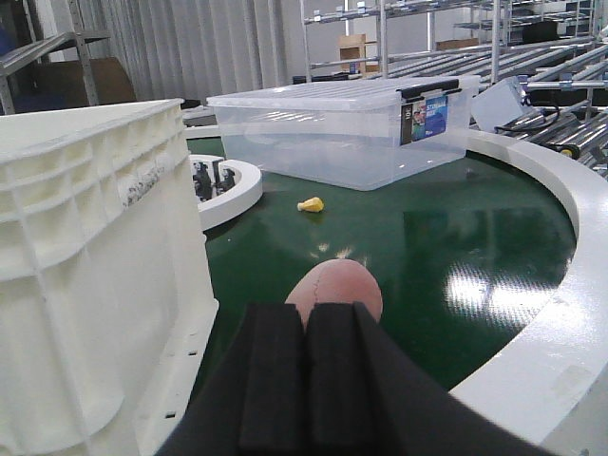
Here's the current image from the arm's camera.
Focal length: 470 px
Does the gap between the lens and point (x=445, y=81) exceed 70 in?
no

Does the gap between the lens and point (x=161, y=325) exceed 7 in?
yes

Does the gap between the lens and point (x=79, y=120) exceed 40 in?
no

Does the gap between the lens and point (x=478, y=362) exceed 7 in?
yes

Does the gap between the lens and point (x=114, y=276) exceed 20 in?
no

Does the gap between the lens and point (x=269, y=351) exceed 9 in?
no

